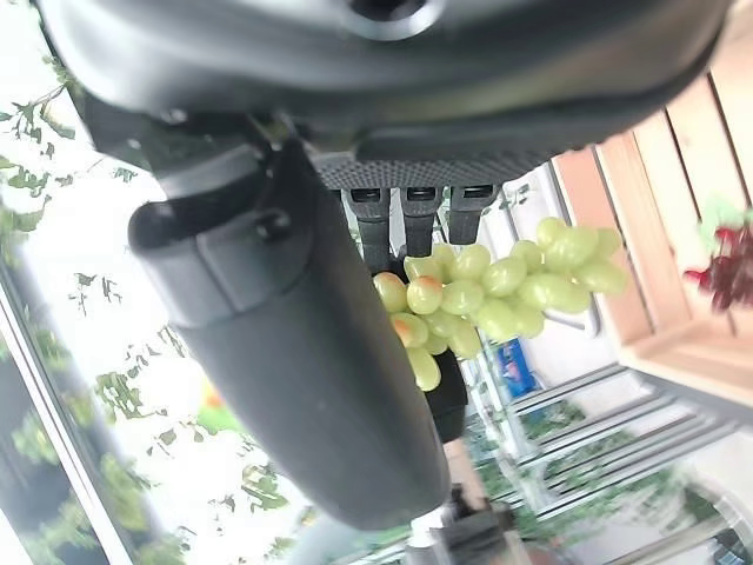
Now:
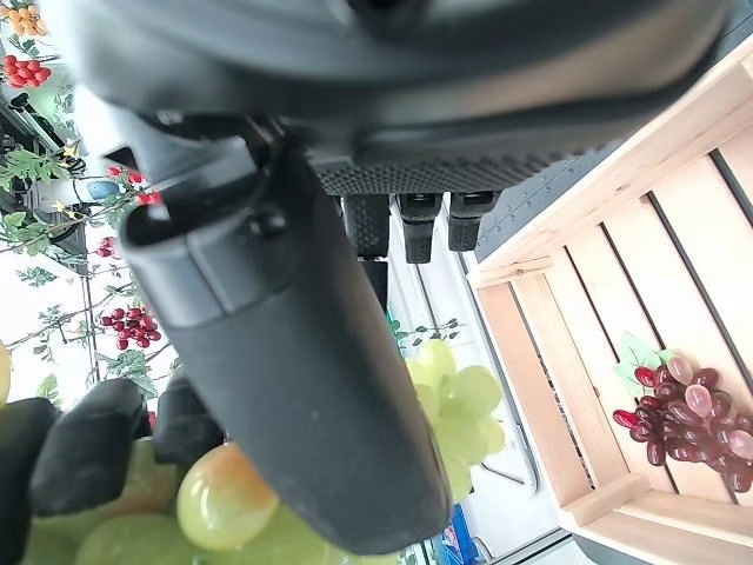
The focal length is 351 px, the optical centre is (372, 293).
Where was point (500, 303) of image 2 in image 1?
[580, 168]
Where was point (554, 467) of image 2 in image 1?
[619, 317]
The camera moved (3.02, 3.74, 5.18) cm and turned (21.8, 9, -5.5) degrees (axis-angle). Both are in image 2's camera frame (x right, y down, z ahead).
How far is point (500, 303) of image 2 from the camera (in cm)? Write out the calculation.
Same point in image 1: (580, 168)
Lens distortion: small
With the camera's turn undone = (580, 168) rotated by (-21.8, -9, 5.5) degrees = (507, 326)
Shift in y = 326 − 303 = 23 px
Pixels from centre = 326 − 293 = 33 px
Depth = (focal length × move down − pixels from centre × move ahead) / shift = (351 × 3.74 − 33 × 5.18) / 23 = (1312.74 − 170.94) / 23 = 1141.8 / 23 = 49.6 cm
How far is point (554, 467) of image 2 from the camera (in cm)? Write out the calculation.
Same point in image 1: (619, 317)
Lens distortion: small
With the camera's turn undone = (619, 317) rotated by (-21.8, -9, 5.5) degrees = (556, 475)
Shift in y = 475 − 467 = 8 px, too small to triangulate
Depth ≈ 45.1 cm
